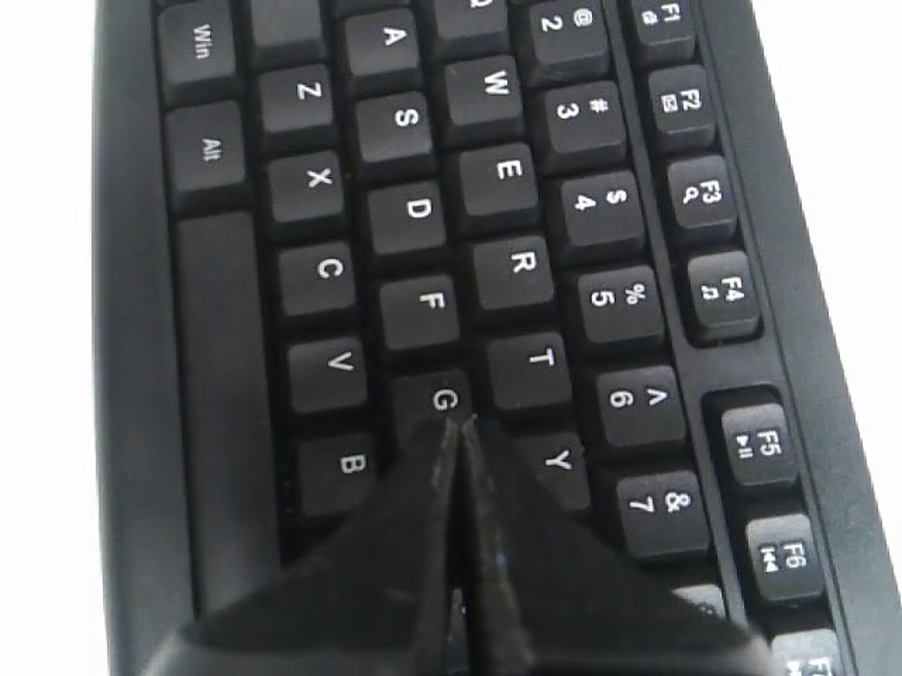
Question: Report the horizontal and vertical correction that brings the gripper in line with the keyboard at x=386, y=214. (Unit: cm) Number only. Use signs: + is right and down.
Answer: (-1.4, -4.3)

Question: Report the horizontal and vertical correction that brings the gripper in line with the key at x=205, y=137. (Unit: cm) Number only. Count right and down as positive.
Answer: (-5.1, -5.7)

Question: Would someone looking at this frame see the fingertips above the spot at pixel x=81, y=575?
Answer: yes

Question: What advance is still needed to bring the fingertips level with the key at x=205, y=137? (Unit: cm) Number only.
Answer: 4.5

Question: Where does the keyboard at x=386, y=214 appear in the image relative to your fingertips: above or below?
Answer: above

